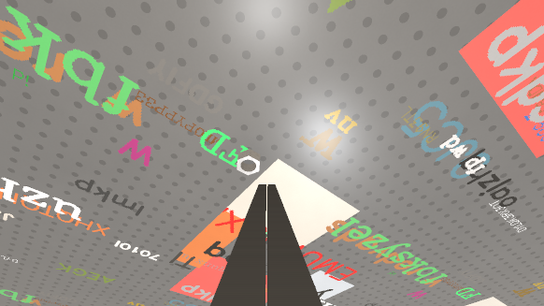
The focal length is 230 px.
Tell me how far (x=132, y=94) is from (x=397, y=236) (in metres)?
0.208

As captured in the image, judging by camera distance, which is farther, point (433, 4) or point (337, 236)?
point (337, 236)

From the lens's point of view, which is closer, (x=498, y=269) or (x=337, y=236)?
(x=337, y=236)

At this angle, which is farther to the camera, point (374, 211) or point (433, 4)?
point (374, 211)

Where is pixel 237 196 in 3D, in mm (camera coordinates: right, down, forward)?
(-23, 29, 159)

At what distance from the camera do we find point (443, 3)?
0.093 m

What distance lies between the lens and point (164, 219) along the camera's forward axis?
0.174 metres

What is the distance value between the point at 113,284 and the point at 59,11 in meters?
0.248

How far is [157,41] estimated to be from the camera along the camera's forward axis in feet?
0.329

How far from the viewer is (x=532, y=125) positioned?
0.128 metres

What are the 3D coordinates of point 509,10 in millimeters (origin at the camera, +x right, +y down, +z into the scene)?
(96, -58, 95)

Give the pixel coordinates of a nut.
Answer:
[248, 167]

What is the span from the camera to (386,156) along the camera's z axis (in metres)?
0.140

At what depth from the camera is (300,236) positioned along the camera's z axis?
188 millimetres

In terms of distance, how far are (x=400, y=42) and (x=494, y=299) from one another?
0.321 m

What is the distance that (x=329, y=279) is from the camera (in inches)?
9.09

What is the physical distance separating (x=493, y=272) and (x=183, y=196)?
28.9cm

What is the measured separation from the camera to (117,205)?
0.164m
